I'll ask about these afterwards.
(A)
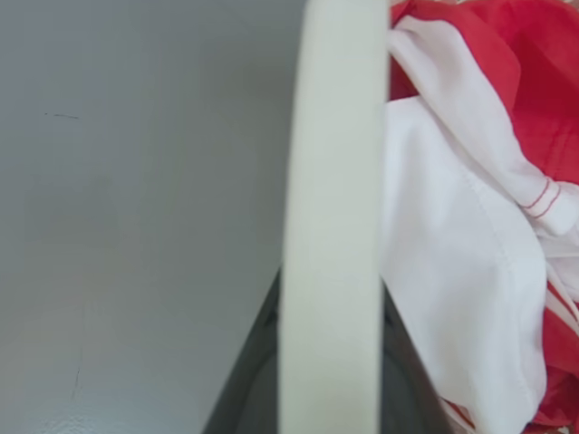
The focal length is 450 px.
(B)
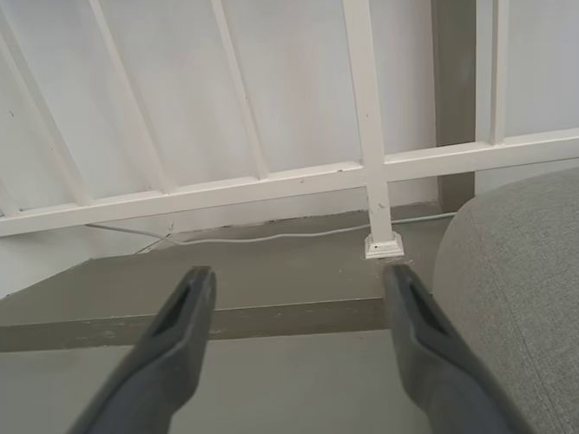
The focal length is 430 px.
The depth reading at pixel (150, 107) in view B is 99.5 cm.
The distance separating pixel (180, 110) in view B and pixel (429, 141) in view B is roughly 56.6 cm.
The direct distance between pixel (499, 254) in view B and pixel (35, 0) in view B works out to 104.0 cm.
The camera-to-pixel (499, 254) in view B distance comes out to 35.2 cm.
